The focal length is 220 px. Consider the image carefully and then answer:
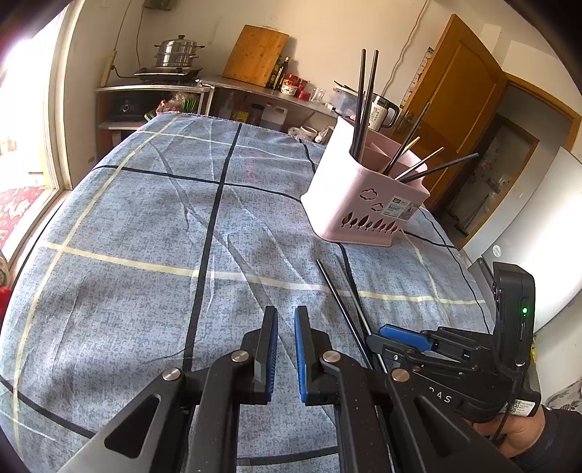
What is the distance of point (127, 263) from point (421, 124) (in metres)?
1.701

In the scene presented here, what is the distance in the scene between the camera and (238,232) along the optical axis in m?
0.238

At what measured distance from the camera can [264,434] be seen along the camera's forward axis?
0.392ft

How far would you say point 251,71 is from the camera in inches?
42.52

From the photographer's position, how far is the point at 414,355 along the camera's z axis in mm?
151

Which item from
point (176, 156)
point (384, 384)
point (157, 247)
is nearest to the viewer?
point (384, 384)

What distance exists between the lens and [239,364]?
75 millimetres

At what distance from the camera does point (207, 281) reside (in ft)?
0.619

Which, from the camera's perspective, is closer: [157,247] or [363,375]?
[363,375]

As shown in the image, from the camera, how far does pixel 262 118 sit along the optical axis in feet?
4.272

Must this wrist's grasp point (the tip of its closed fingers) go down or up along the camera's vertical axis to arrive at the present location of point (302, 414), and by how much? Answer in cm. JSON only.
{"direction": "down", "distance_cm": 8.7}

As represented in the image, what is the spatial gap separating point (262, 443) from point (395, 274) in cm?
26.8

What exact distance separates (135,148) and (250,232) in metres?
0.272

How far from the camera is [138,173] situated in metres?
0.246

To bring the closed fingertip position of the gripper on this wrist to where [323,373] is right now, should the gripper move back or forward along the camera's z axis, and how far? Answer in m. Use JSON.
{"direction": "back", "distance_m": 0.057}

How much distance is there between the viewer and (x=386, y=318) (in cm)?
23.3

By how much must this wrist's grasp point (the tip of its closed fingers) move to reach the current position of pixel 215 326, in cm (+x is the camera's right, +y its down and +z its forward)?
(-5.8, 2.2, 3.5)

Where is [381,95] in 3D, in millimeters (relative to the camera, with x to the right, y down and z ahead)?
(717, -1232, 1289)

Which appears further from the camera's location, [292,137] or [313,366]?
[292,137]

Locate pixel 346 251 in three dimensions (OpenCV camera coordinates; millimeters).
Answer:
(76, -5, 284)

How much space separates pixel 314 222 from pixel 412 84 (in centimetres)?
183.9

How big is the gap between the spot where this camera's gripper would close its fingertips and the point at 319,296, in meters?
0.095

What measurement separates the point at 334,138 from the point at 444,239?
0.400 m

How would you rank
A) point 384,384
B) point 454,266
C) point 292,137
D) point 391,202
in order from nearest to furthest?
point 384,384 → point 391,202 → point 454,266 → point 292,137

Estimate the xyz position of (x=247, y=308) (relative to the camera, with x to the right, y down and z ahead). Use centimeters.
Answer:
(-3.5, 4.6, 18.6)

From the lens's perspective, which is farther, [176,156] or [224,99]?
[224,99]

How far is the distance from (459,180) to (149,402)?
360.8cm
